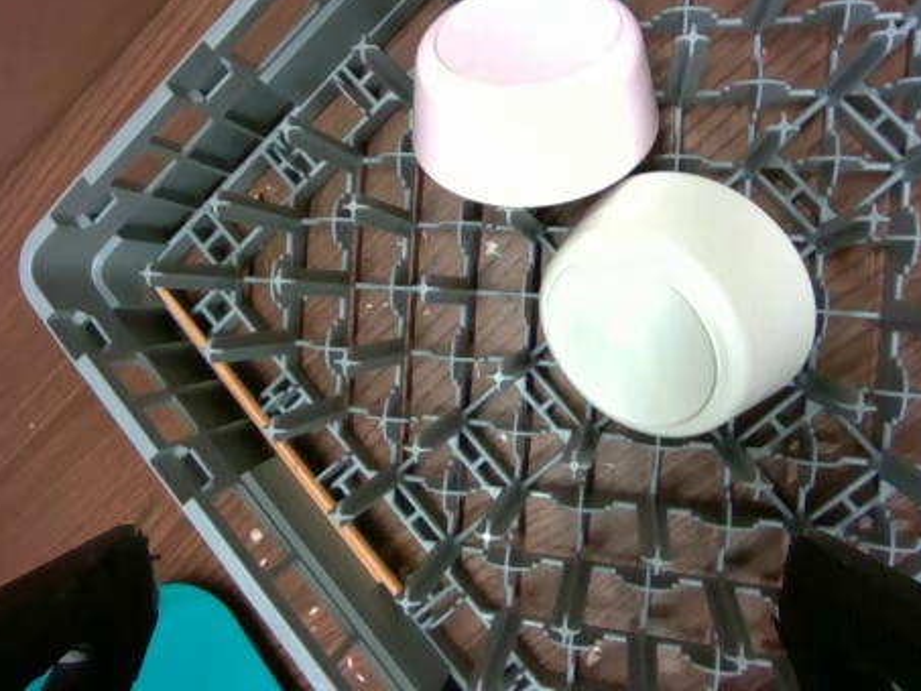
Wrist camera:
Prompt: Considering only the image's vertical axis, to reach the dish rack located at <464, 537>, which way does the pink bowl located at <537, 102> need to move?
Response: down

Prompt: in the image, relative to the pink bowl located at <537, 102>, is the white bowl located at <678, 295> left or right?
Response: right

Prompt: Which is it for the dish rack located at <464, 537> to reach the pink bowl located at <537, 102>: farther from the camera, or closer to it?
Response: closer

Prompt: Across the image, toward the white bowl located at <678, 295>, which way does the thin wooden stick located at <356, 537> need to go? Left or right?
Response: right

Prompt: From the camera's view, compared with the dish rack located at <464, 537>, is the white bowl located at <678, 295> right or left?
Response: right

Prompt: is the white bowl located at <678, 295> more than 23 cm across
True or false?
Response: False.

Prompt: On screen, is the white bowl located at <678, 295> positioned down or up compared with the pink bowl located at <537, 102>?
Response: down

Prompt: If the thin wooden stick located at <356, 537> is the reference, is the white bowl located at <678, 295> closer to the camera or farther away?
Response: closer

